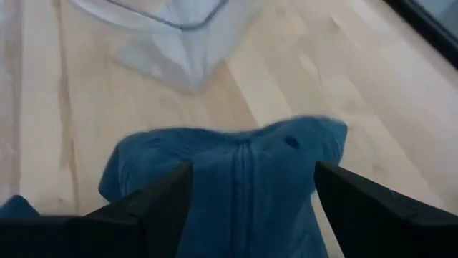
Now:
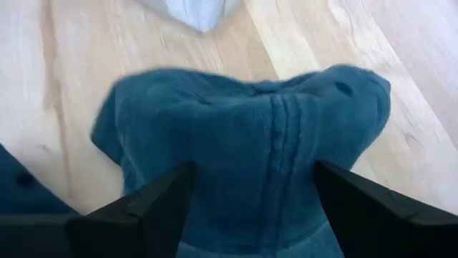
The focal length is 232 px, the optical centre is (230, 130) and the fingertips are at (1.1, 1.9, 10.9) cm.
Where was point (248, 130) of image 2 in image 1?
[215, 182]
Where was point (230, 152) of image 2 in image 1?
[205, 199]
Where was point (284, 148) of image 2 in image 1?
[243, 195]
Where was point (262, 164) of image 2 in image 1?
[228, 208]
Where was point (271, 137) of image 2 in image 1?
[232, 188]
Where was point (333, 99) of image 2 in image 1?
[281, 153]
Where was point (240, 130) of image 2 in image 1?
[209, 182]
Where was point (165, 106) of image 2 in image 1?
[156, 165]
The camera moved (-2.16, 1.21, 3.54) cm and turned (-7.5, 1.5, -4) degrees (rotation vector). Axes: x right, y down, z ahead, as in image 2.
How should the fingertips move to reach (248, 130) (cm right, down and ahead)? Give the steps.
Same point in image 1: (215, 182)
Lens distortion: small
Without the rotation = (215, 182) rotated by (7.5, -1.5, 4) degrees = (207, 150)
Parallax in x = 207 - 248 = -41 px
Pixels from centre = 207 - 230 = -23 px
Depth = (focal length * move right - pixels from centre * move ahead) / parallax = (232 * (-2.16) - (-23) * 3.54) / (-41) = (-501.12 - (-81.42)) / (-41) = -419.7 / (-41) = 10.2 cm
Right of the camera = (x - centre x) * depth / focal length = (248 - 230) * 10.2 / 232 = 0.8 cm
Down from the camera = (y - centre y) * depth / focal length = (130 - 130) * 10.2 / 232 = 0.0 cm
From the fingertips = (right, down, depth) - fingertips = (0.8, 0.0, 10.2) - (1.1, 1.9, 10.9) = (-0.3, -1.9, -0.7) cm
Between the fingers? no
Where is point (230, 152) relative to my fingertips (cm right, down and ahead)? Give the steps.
Same point in image 1: (205, 199)
Lens distortion: small
Without the rotation = (205, 199) rotated by (7.5, -1.5, 4) degrees = (196, 165)
Parallax in x = 196 - 230 = -34 px
Pixels from centre = 196 - 230 = -34 px
Depth = (focal length * move right - pixels from centre * move ahead) / parallax = (232 * (-2.16) - (-34) * 3.54) / (-34) = (-501.12 - (-120.36)) / (-34) = -380.76 / (-34) = 11.2 cm
Right of the camera = (x - centre x) * depth / focal length = (230 - 230) * 11.2 / 232 = 0.0 cm
Down from the camera = (y - centre y) * depth / focal length = (152 - 130) * 11.2 / 232 = 1.1 cm
From the fingertips = (right, down, depth) - fingertips = (0.0, 1.1, 11.2) - (1.1, 1.9, 10.9) = (-1.1, -0.8, 0.3) cm
Between the fingers? maybe
